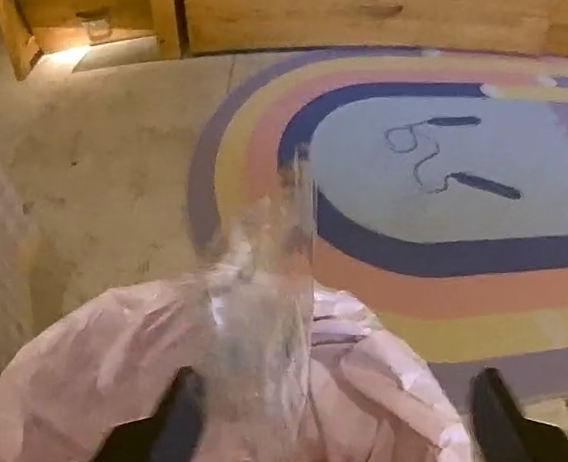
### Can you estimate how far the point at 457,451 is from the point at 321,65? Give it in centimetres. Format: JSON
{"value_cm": 102.3}

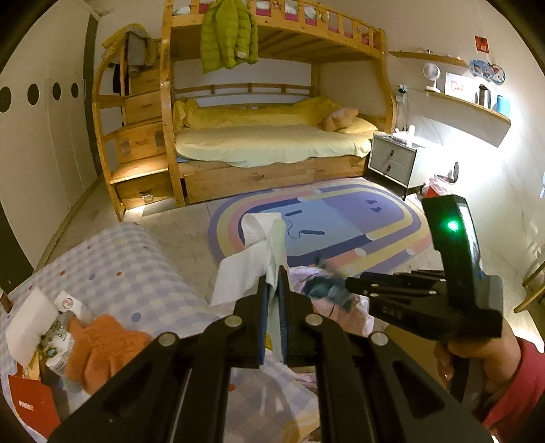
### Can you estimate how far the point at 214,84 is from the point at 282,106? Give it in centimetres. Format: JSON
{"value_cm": 93.7}

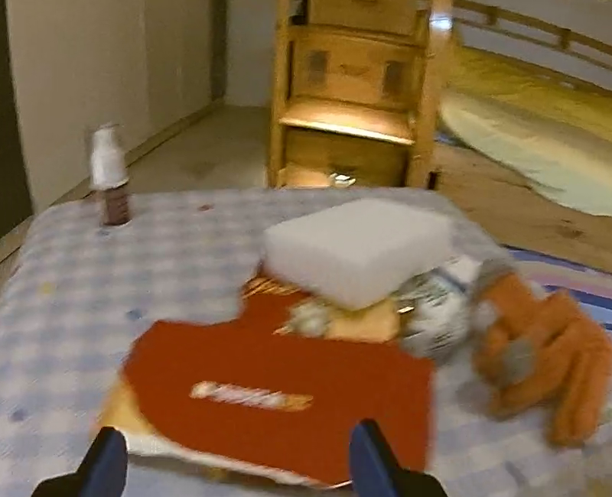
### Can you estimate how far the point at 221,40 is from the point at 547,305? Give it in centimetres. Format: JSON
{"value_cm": 264.8}

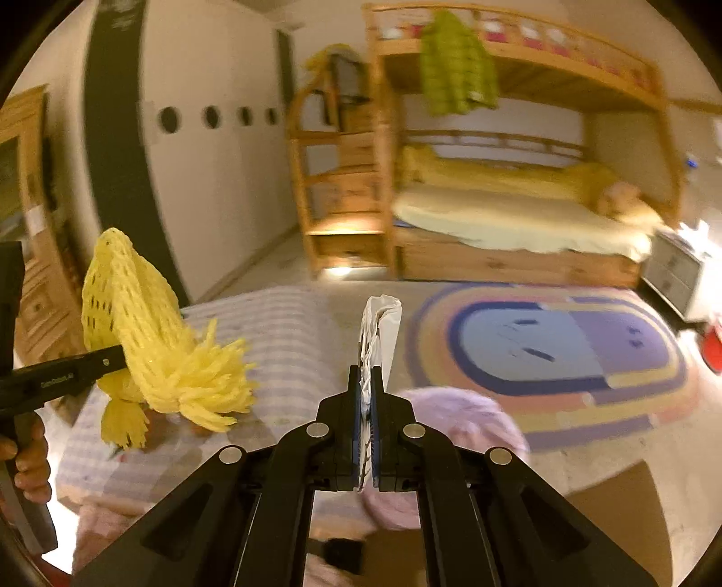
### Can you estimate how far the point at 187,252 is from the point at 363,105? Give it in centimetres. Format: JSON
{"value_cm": 173.6}

